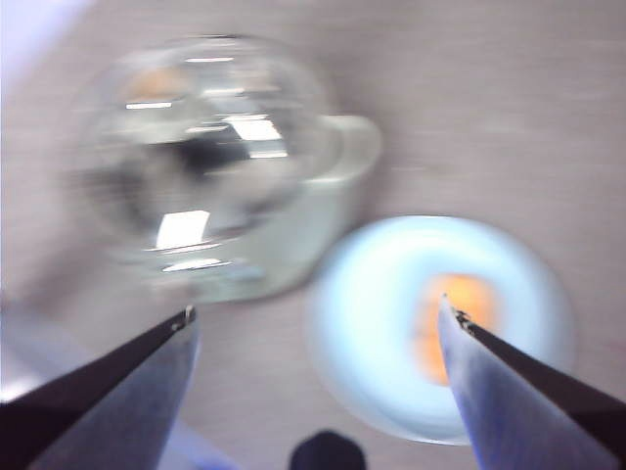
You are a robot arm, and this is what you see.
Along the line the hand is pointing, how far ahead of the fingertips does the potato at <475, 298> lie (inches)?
7.5 inches
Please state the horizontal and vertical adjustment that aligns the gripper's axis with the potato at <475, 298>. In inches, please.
right 4.8 inches / down 4.0 inches
